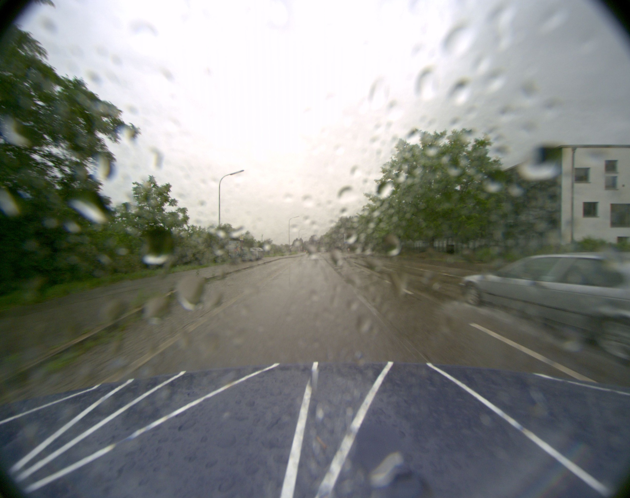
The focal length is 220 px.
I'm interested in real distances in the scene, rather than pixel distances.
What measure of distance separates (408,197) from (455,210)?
5.62 meters

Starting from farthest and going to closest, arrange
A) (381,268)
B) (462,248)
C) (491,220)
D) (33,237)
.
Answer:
(462,248)
(491,220)
(381,268)
(33,237)

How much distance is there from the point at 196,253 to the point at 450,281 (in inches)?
788

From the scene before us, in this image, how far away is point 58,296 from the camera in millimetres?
6768

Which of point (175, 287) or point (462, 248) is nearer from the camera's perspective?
point (175, 287)

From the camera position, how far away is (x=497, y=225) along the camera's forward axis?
26986mm

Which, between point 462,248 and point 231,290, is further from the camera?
point 462,248

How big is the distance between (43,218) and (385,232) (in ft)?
121

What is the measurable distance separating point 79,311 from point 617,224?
37232 mm

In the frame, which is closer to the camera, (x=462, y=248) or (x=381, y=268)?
(x=381, y=268)

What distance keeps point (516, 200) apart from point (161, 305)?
32.8 m

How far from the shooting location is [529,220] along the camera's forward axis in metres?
23.0

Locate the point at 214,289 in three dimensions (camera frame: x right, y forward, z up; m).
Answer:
(-4.44, 9.67, -1.65)

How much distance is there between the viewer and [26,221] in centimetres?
972

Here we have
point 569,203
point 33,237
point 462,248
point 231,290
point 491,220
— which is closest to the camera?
point 231,290

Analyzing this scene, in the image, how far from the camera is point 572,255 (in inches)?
446

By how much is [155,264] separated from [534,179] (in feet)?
122

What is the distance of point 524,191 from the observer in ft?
77.2

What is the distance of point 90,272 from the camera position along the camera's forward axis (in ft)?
34.7

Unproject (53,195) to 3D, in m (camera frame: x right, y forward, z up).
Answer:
(-10.02, 8.43, 2.13)

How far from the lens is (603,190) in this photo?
64.7ft

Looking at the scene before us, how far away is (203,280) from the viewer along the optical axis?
451 inches

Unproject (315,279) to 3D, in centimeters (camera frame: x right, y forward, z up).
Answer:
(-6, 1189, -147)
